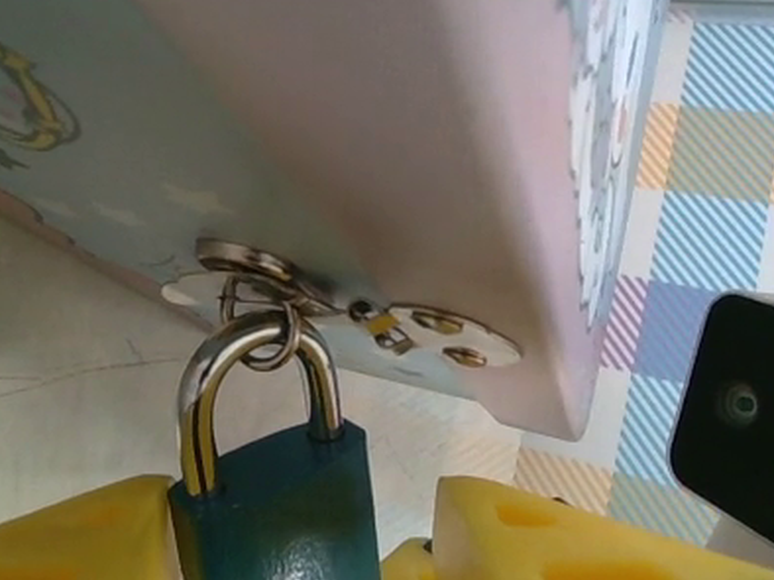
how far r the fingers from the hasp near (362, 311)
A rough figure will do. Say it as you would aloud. Three centimetres
